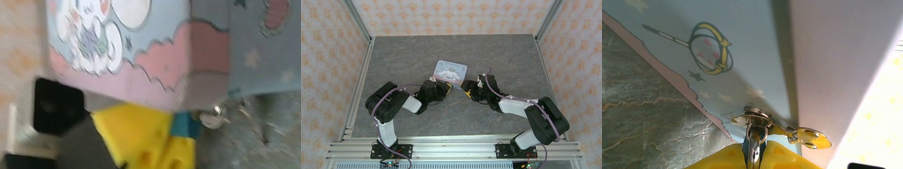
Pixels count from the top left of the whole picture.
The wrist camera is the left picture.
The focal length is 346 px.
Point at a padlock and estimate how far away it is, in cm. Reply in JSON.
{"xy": [186, 124], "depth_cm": 16.5}
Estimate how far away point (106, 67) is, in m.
0.153
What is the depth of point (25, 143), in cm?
21.7
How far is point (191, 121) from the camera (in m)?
0.167
